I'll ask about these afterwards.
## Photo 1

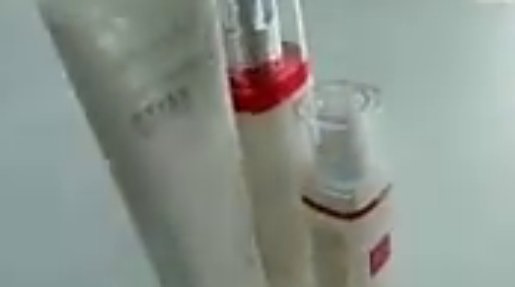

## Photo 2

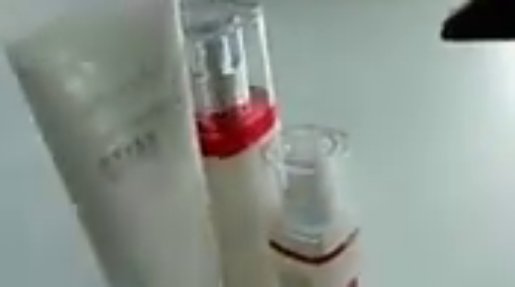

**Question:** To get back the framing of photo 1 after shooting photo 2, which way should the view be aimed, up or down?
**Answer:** down

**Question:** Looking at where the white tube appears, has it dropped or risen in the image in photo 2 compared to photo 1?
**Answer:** dropped

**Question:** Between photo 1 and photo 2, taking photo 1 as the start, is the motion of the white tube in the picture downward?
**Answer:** yes

